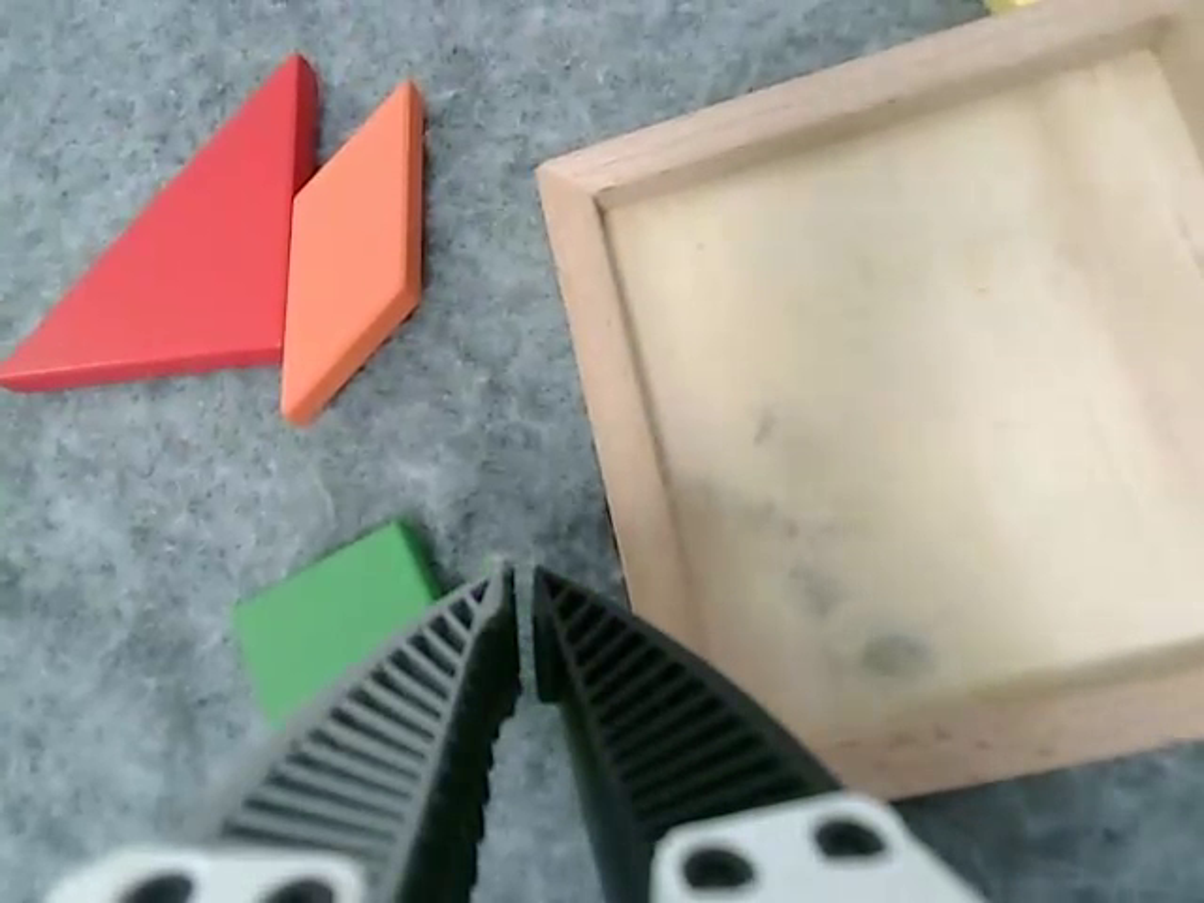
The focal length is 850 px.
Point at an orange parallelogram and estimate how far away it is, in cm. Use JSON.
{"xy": [356, 243], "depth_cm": 16.2}
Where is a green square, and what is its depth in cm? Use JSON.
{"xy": [330, 612], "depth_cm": 14.6}
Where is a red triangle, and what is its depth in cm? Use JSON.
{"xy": [196, 283], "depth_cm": 16.8}
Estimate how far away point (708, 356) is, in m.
0.15
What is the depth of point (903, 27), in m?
0.16
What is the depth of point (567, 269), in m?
0.16
